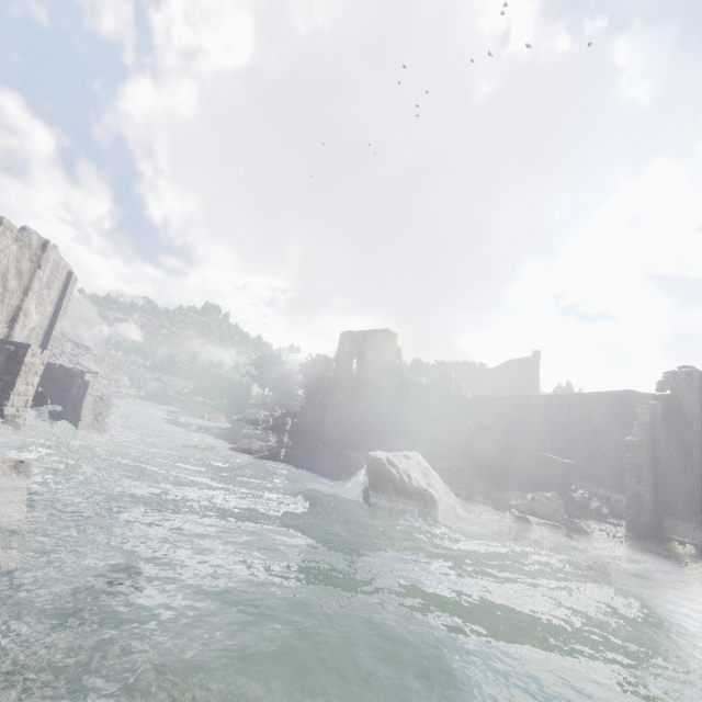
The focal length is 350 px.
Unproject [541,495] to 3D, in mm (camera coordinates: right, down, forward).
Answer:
(9056, 6864, 16703)

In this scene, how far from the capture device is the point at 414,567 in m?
11.8

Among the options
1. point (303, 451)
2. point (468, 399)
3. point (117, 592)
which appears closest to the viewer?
point (117, 592)

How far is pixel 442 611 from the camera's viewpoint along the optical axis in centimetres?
934

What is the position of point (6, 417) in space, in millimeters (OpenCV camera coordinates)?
(-14658, 2820, 14914)

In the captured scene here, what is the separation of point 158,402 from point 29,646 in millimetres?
69449

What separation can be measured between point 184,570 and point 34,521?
3.30 m

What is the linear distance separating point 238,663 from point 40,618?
3.07m

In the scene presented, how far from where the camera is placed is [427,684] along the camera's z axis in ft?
20.8

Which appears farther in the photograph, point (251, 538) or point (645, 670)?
point (251, 538)

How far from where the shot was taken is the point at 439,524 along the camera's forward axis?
14633mm

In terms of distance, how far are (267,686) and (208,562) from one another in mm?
4195

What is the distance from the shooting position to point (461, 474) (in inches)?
901

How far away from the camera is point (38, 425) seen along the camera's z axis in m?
17.8

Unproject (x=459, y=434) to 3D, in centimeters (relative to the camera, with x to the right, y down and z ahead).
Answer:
(805, 625, 2616)

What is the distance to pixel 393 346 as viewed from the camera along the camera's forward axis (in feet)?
112

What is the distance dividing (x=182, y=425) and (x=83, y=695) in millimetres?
32563

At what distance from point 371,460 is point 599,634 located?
852cm

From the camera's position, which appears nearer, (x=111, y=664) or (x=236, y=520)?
(x=111, y=664)

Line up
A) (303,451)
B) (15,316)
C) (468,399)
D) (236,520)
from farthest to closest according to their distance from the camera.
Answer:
(468,399) > (303,451) > (15,316) > (236,520)

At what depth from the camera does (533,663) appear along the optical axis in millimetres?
7383

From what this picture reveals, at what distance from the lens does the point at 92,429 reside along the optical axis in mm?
21828

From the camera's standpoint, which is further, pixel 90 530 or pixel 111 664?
pixel 90 530
